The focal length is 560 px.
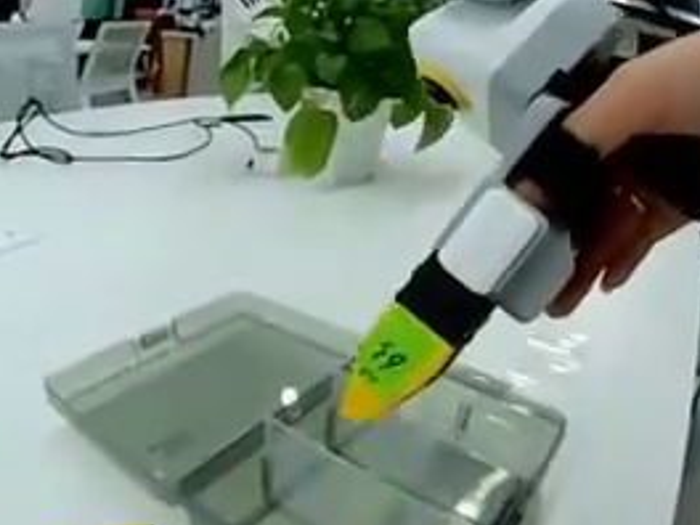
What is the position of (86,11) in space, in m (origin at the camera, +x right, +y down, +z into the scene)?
(-1.823, -1.619, 3.136)

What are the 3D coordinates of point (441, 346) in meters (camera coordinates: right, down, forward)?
(0.030, 0.028, 0.182)

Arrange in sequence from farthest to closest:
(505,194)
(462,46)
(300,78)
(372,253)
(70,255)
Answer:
(300,78)
(372,253)
(70,255)
(462,46)
(505,194)

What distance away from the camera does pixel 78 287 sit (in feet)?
1.380

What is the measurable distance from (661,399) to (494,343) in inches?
5.48

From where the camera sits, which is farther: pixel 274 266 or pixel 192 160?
pixel 192 160

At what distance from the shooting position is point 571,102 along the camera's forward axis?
0.592 feet

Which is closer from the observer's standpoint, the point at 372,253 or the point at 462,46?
the point at 462,46

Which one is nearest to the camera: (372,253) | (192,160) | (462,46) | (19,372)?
(462,46)

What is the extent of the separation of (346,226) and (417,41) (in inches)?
16.28

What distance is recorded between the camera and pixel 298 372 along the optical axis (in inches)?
12.40

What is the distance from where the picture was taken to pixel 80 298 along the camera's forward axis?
15.95 inches

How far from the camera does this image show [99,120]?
3.227ft

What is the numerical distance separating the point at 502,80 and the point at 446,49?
29 mm

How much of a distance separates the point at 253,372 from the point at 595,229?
0.203m

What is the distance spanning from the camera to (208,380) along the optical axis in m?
0.302

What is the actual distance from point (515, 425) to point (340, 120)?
1.693ft

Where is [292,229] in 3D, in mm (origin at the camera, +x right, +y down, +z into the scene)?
(-61, -35, 589)

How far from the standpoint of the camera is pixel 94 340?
359 mm

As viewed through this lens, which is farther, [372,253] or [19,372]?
[372,253]

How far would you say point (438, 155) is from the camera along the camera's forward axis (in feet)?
3.470

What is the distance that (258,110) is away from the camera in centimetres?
120.1

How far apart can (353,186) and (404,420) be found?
19.12 inches
